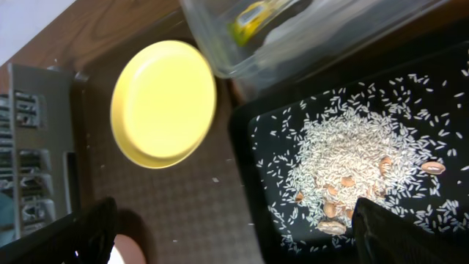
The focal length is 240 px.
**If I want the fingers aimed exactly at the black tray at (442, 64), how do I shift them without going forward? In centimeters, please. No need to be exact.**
right 20, up 3

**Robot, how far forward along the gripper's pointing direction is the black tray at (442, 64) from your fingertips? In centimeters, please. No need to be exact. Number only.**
16

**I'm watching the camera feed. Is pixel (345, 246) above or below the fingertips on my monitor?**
below

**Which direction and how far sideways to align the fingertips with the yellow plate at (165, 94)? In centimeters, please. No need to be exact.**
left 10

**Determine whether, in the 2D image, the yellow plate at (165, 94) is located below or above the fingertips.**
above

